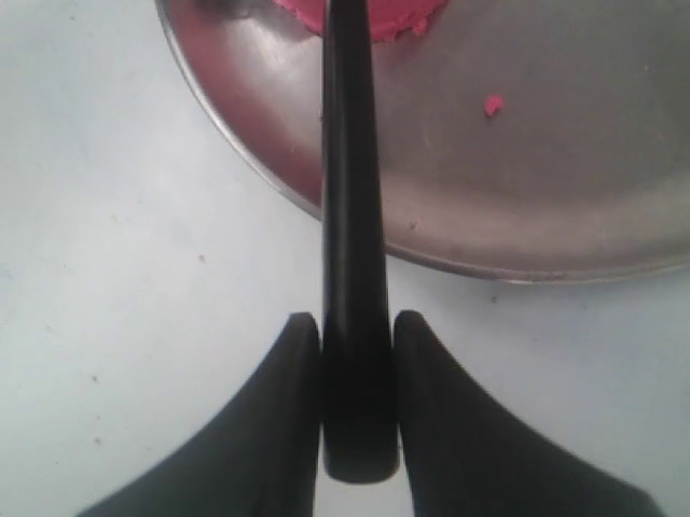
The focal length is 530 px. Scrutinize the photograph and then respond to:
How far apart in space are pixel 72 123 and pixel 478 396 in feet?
0.654

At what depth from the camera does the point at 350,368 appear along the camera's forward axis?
104mm

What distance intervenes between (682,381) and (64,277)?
22.2cm

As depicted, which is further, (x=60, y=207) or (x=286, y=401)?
(x=60, y=207)

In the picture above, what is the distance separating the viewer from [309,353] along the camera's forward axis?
9.7 centimetres

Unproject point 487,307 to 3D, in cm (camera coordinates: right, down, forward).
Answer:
(4.9, 2.5, 18.2)

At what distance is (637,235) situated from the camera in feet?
0.547

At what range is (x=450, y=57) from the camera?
0.190 metres

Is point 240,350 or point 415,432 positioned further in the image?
point 240,350

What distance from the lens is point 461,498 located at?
57 mm

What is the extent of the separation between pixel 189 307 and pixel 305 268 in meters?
0.046

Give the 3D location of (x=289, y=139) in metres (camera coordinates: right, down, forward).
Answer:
(-0.019, -0.034, 0.188)

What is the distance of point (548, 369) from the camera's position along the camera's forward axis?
176 mm

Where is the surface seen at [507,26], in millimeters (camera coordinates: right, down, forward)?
(58, -74, 189)

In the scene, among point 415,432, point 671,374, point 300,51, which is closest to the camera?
point 415,432

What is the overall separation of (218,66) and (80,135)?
0.068 m

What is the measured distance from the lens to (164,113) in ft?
0.690

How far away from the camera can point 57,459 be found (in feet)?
0.655

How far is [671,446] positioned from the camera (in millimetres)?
168

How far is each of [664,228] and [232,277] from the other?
14.5cm

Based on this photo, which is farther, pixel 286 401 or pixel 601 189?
pixel 601 189

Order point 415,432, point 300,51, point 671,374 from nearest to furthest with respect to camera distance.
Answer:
1. point 415,432
2. point 671,374
3. point 300,51

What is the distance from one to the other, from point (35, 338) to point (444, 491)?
197mm
